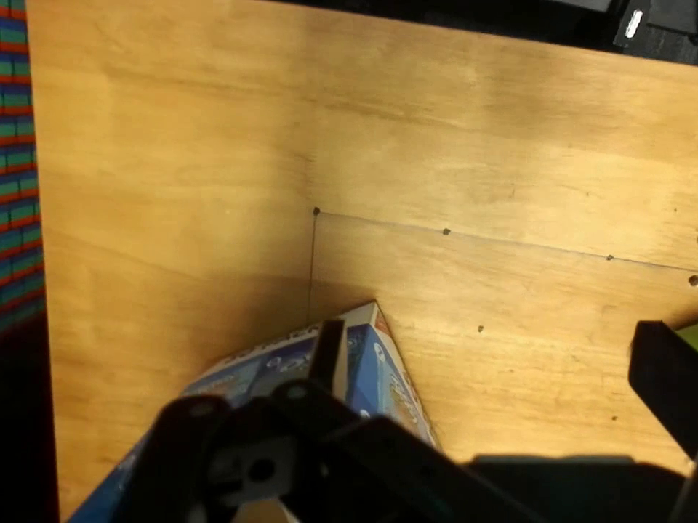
(1) Given pixel (59,442) and pixel (691,288), return the one closer to the camera. Answer in a sentence.
Solution: Of pixel (691,288) and pixel (59,442), the one nearer the lens is pixel (691,288).
(2) closer one? pixel (144,301) / pixel (696,189)
Answer in a sentence.
Solution: Weighing pixel (144,301) against pixel (696,189) for camera distance, the nearer is pixel (696,189).
(3) Camera-to-pixel (165,254) range? Answer in a sentence.
Solution: The camera is separated from pixel (165,254) by 465 millimetres.
